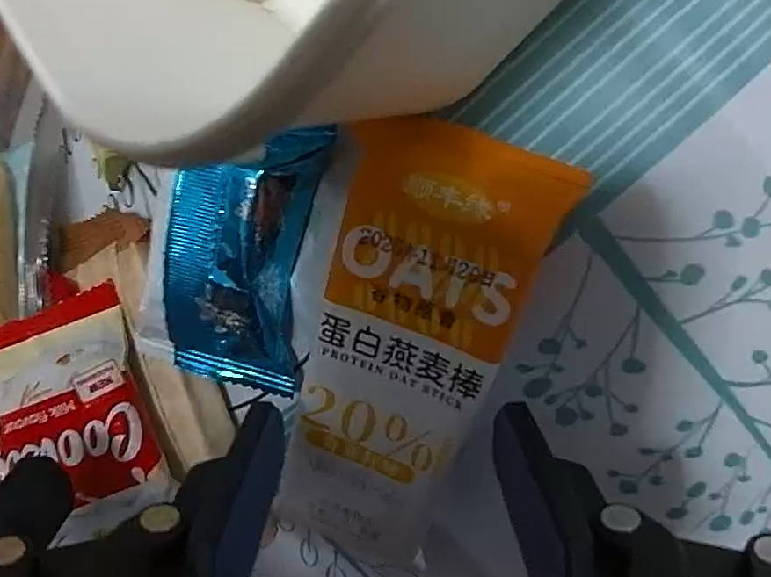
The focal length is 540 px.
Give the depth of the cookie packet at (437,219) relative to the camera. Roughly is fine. 13 centimetres
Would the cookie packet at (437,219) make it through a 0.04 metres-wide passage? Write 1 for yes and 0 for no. 0
